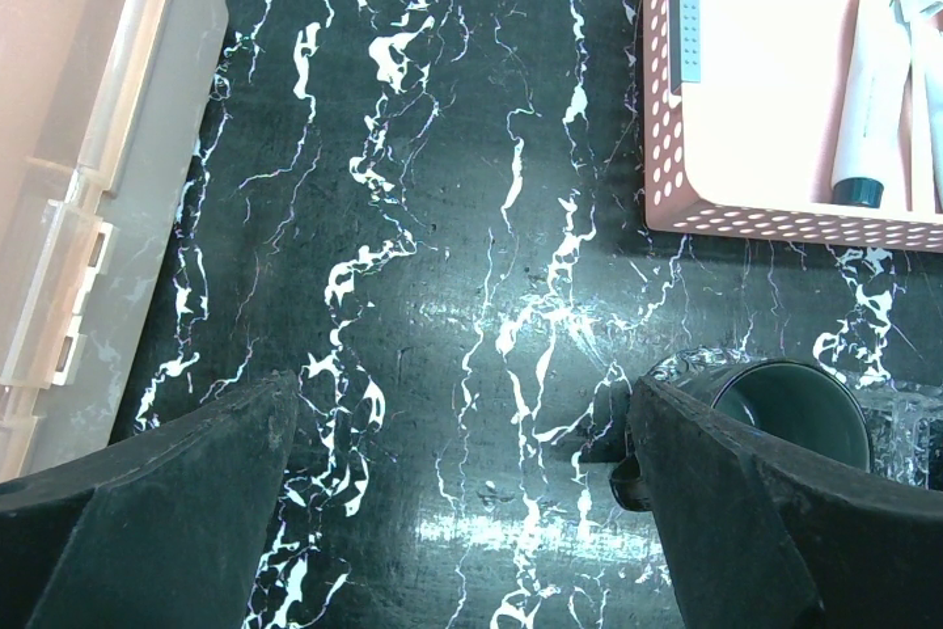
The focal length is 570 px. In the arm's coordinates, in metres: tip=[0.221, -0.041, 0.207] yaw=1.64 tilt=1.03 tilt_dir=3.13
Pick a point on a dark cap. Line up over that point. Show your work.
Dark cap: pixel (857, 190)
Spot straight below the gripper: (423, 395)
Gap right in the picture ≈ 0.275 m
Gap up in the picture ≈ 0.131 m
Picture right, in the arm's axes = (cos(yaw), sin(yaw)) = (cos(1.64), sin(1.64)) = (-0.069, 0.998)
Picture up, in the arm's axes = (-sin(yaw), cos(yaw)) = (-0.998, -0.069)
Move = gap right · picture right + gap up · picture up = 0.275 · (-0.069, 0.998) + 0.131 · (-0.998, -0.069) = (-0.150, 0.265) m
New position = tip + move = (0.221, -0.041) + (-0.150, 0.265) = (0.071, 0.224) m
Length of the move = √((-0.150)² + 0.265²) = 0.305 m
Lined up already (within 0.02 m)? 0.305 ≥ 0.02, so no
